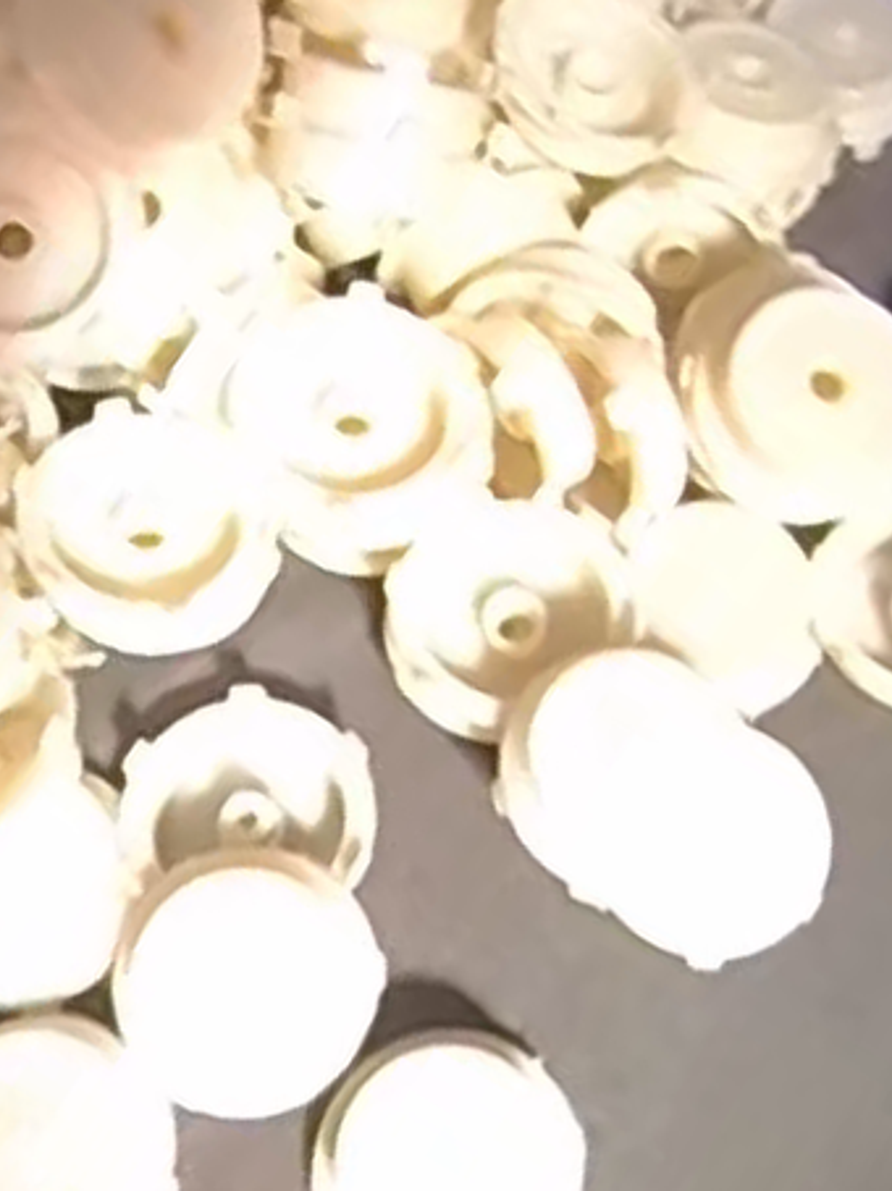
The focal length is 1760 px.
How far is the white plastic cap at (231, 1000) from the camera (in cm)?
37.4
